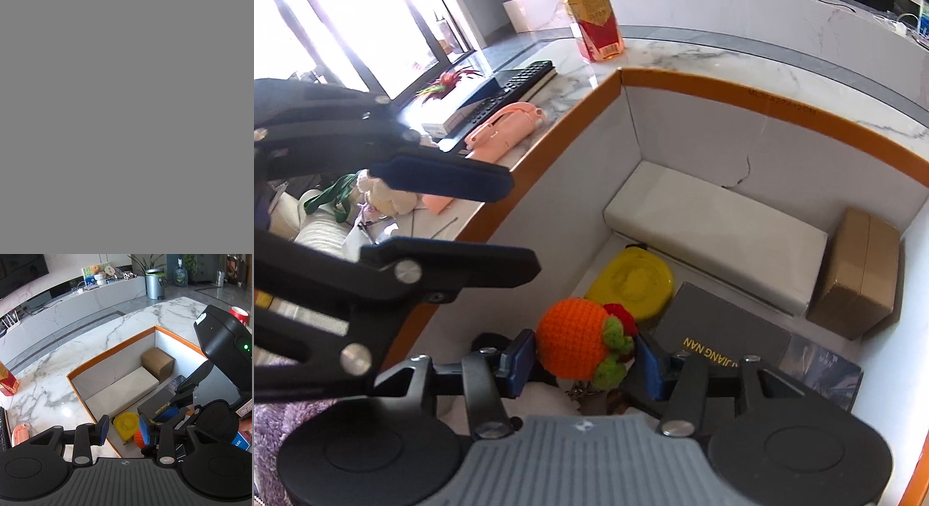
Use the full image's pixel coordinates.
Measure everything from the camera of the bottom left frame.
> Give me the difference in range between the marble worktop @ (51,377) and the orange-rimmed box @ (110,351), the first being farther.
0.141 m
> Does the camera see pixel (183,328) from a shorter distance than pixel (200,313)? Return a boolean.
true
> please estimate depth for pixel (98,440)
0.098 m
> Judging from the image, how far is the marble worktop @ (51,377) from the orange-rimmed box @ (110,351)?
0.252 m
